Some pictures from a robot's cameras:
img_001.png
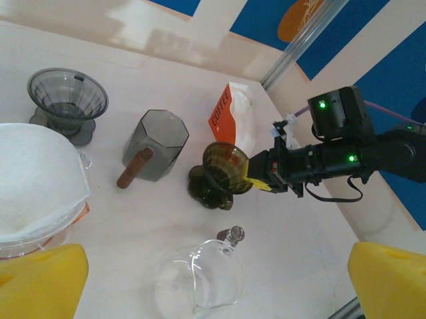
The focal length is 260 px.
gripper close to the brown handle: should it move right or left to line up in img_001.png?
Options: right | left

left

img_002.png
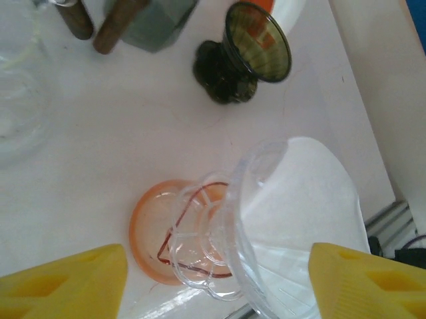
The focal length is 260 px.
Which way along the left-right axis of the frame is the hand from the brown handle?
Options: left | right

right

